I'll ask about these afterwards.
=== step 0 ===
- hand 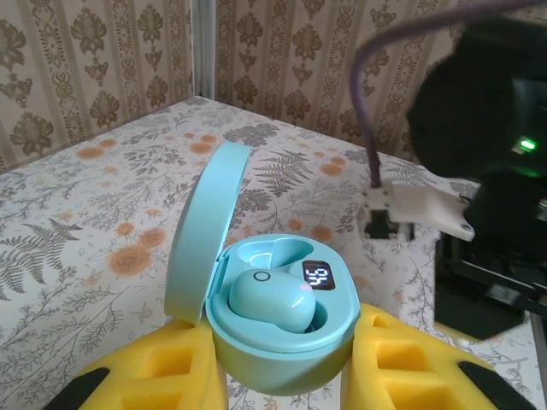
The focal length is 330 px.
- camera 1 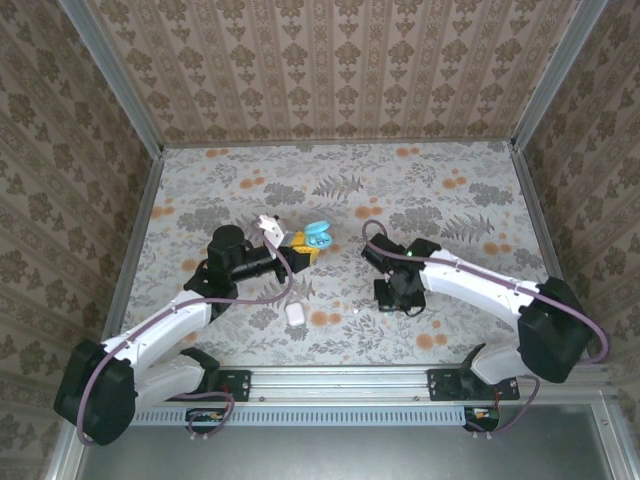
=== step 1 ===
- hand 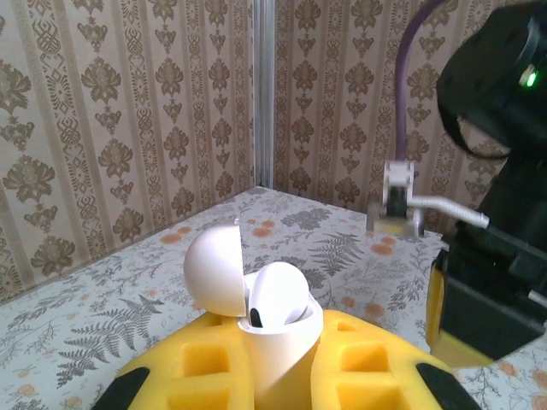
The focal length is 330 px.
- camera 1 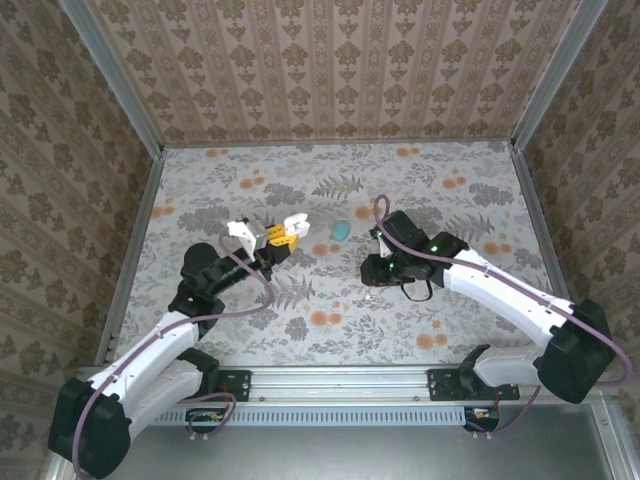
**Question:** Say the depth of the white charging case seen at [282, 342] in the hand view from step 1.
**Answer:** 7.2 cm or so.

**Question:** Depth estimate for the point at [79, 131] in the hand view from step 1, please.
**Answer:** I'd estimate 54.9 cm.

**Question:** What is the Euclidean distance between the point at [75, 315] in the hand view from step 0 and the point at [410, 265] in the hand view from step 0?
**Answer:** 38.2 cm or so.

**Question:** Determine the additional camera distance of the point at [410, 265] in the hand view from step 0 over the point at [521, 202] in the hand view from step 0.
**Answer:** That's about 23.2 cm.

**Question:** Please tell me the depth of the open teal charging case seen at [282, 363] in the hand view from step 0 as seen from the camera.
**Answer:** Close to 6.9 cm.

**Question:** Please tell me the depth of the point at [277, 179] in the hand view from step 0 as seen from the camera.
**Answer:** It's roughly 55.0 cm from the lens.

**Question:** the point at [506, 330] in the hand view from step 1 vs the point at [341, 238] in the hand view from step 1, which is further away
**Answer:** The point at [341, 238] in the hand view from step 1.

